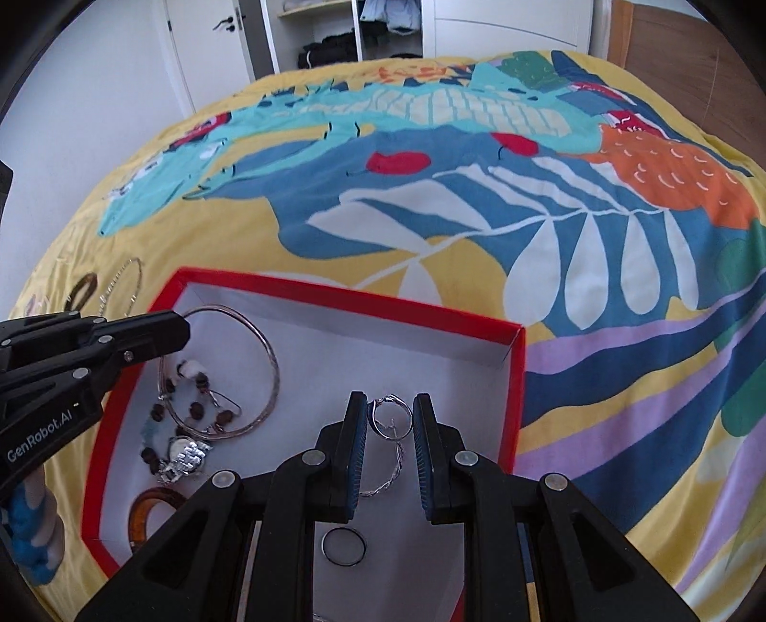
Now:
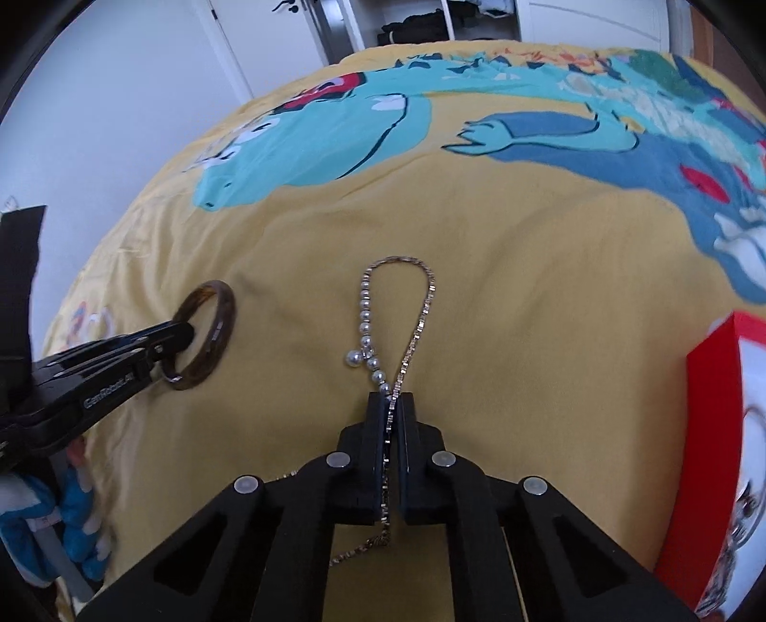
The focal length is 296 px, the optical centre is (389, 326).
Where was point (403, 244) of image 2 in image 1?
[140, 259]
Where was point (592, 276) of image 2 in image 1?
[182, 264]
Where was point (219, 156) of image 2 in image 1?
[121, 190]
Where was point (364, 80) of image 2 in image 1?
[228, 120]
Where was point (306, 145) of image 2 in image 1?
[153, 191]
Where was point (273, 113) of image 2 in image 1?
[166, 150]
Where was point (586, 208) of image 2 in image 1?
[211, 224]
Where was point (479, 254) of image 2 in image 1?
[155, 261]
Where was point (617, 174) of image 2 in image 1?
[264, 189]
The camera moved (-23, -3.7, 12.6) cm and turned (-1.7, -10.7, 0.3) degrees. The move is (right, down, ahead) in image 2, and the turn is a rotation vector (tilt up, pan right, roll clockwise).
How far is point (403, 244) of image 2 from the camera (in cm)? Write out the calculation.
Match in image 1: (140, 259)
Lens distortion: too large to triangulate
Estimated depth ≈ 14.7 cm
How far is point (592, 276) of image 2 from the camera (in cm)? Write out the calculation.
Match in image 1: (182, 264)
Lens distortion: too large to triangulate
Estimated depth ≈ 11.0 cm
